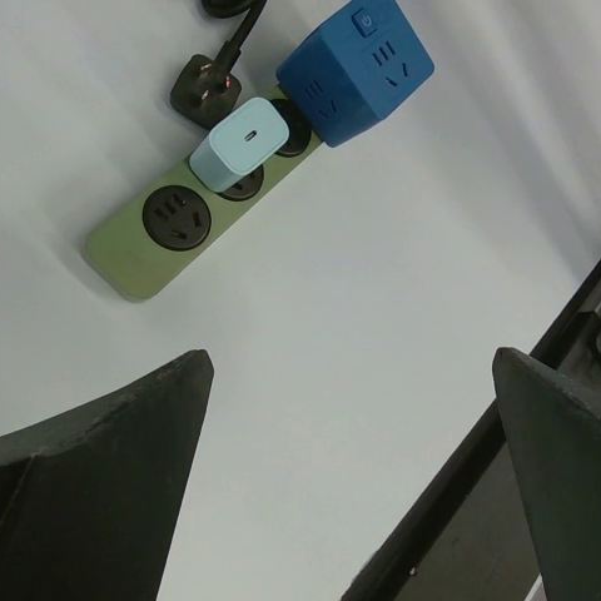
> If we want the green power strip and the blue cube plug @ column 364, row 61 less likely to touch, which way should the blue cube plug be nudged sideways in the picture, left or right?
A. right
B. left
A. right
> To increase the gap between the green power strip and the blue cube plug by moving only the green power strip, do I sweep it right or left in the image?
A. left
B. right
A. left
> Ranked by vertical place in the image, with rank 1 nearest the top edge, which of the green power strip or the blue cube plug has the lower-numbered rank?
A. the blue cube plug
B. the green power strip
A. the blue cube plug
